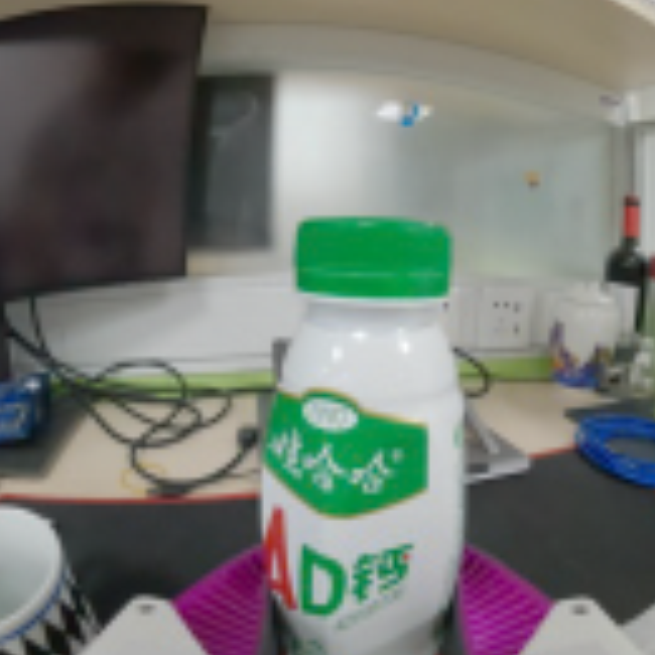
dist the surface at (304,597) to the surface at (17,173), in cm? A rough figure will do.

46 cm.

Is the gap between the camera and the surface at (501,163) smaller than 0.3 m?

Nope.

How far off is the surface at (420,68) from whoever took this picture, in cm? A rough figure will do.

50 cm.

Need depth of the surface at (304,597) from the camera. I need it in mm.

101 mm.

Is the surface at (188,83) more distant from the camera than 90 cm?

Nope.

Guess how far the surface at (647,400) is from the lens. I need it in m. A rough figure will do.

0.48 m.

